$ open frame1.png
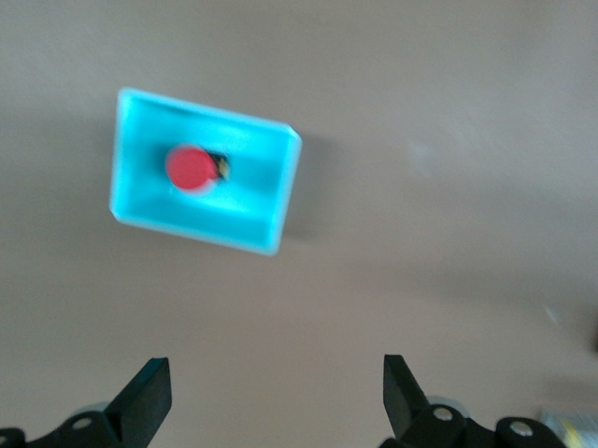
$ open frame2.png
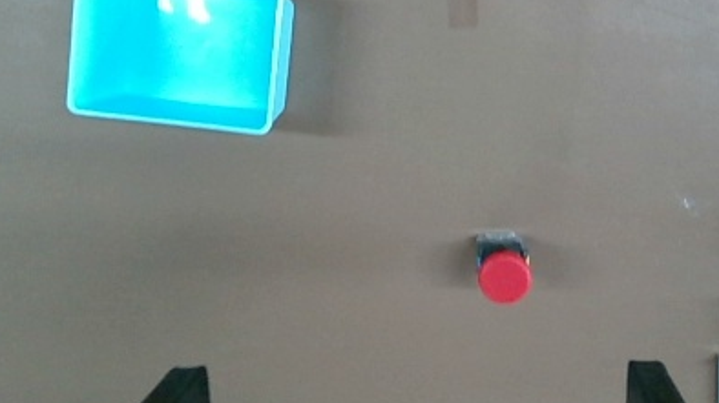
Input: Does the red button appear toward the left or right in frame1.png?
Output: Left
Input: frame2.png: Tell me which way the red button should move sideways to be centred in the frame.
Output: Left
